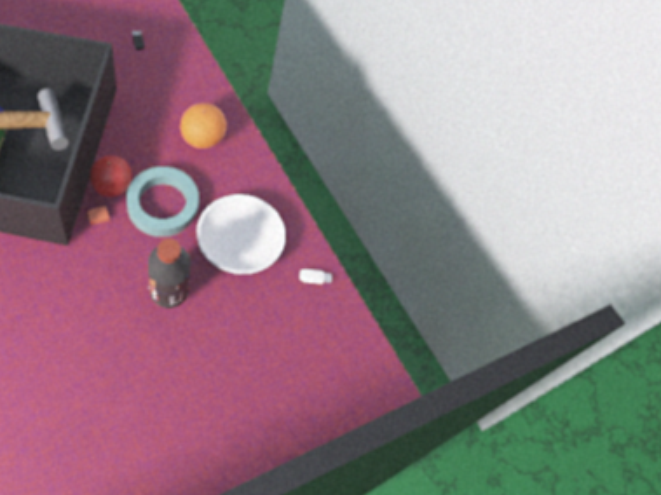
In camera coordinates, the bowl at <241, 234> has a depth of 118 centimetres.
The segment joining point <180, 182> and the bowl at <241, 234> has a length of 12 centimetres.
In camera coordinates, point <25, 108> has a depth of 121 centimetres.
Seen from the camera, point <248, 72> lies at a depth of 218 centimetres.
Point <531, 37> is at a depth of 120 centimetres.
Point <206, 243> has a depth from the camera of 116 centimetres.
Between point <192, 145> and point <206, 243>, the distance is 17 centimetres.
